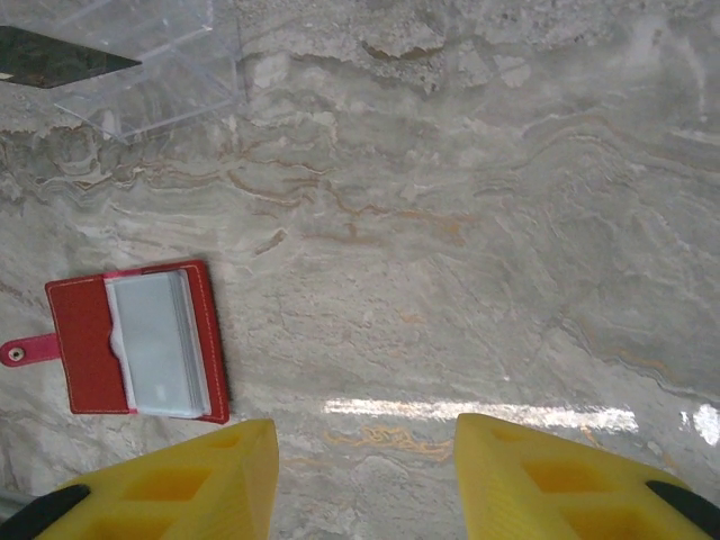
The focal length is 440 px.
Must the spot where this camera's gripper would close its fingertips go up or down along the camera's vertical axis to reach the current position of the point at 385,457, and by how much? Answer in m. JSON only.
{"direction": "down", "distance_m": 0.065}

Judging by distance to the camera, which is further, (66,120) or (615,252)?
(66,120)

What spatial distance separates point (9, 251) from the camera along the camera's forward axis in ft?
1.211

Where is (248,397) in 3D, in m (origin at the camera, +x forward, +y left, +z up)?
(0.273, 0.071, -0.079)

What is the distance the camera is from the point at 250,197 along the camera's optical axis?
0.250 metres

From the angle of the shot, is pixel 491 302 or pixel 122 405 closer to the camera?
pixel 491 302

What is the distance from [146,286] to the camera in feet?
0.924

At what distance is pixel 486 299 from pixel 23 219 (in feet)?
1.216

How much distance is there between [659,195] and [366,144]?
12.6 centimetres

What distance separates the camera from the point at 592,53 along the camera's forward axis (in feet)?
0.554

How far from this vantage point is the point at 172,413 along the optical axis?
0.940ft

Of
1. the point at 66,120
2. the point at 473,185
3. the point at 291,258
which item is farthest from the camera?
the point at 66,120

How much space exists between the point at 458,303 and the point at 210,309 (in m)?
0.152

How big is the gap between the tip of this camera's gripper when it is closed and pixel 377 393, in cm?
14.2

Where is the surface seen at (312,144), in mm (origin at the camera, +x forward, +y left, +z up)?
(228, 26, 65)

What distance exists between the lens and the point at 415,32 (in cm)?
19.7

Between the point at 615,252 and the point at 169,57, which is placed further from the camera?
the point at 169,57

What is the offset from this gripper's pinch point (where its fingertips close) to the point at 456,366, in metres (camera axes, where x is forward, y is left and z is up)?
(0.118, -0.044, -0.011)

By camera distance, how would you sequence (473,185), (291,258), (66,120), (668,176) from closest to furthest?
(668,176), (473,185), (291,258), (66,120)

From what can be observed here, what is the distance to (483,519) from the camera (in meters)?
0.074

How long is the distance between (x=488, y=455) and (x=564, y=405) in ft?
0.463

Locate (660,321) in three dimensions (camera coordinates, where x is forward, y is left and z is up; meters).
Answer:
(0.171, -0.118, -0.020)

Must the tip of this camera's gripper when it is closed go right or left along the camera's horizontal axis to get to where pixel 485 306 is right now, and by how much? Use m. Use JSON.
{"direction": "right", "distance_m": 0.056}

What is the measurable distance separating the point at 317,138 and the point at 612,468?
0.648ft

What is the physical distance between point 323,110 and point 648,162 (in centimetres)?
14.6

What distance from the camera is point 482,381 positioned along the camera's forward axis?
206 mm

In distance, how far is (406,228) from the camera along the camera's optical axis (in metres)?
0.212
